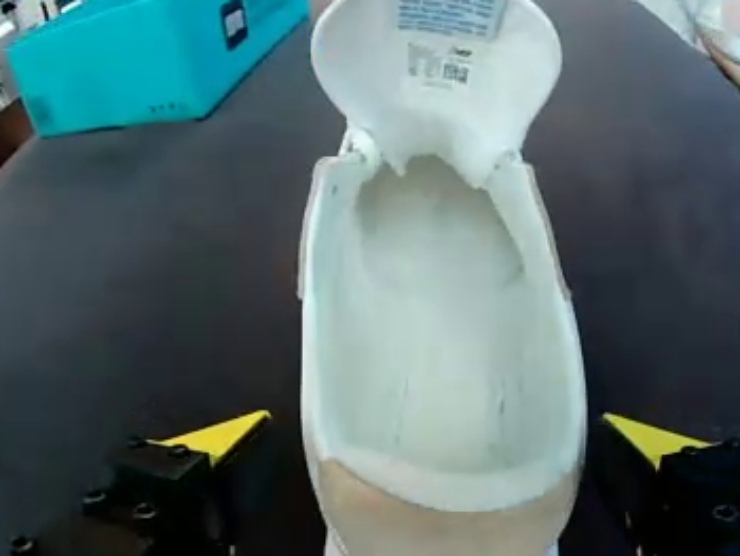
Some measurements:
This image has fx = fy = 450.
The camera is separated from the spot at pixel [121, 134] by 42.8 cm.
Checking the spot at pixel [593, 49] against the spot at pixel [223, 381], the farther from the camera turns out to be the spot at pixel [593, 49].
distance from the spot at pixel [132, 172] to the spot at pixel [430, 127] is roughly 33.9 cm
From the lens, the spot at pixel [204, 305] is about 26.1 cm away.
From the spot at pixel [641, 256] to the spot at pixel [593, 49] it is 39.7 cm.
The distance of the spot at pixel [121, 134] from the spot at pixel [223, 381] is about 35.4 cm.
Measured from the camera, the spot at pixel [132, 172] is 37.1 cm away.
